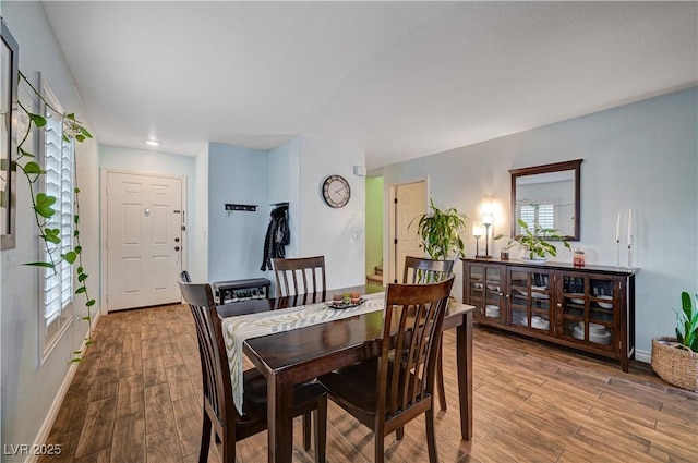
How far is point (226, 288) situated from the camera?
3.71 meters

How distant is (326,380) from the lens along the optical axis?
60.6 inches

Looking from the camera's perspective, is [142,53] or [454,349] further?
[454,349]

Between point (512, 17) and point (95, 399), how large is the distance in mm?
3644

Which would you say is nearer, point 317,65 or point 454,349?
point 317,65

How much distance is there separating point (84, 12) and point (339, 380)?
2423mm

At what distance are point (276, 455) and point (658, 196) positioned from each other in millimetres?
3565

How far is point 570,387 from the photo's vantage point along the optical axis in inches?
90.4

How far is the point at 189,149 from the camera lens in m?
4.39

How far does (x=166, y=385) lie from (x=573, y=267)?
3.67m

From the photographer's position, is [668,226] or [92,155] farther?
[92,155]

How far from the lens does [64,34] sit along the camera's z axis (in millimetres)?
1843

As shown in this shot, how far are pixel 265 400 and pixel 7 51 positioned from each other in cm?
175

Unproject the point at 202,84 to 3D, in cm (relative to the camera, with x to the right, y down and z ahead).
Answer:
(-118, -119, 242)

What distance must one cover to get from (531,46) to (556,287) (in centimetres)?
215

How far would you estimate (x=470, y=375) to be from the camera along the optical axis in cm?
175

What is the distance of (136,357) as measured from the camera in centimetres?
281

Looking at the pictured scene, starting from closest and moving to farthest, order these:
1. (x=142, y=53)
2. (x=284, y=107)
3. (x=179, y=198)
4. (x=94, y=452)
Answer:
(x=94, y=452) → (x=142, y=53) → (x=284, y=107) → (x=179, y=198)

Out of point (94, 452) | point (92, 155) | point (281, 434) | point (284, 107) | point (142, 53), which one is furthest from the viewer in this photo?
point (92, 155)

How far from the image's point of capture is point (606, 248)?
2959 millimetres

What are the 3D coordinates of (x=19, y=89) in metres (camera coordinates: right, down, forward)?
(-1.49, -0.64, 1.36)

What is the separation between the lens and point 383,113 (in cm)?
304

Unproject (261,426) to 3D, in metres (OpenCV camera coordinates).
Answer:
(-0.38, 0.84, 1.29)
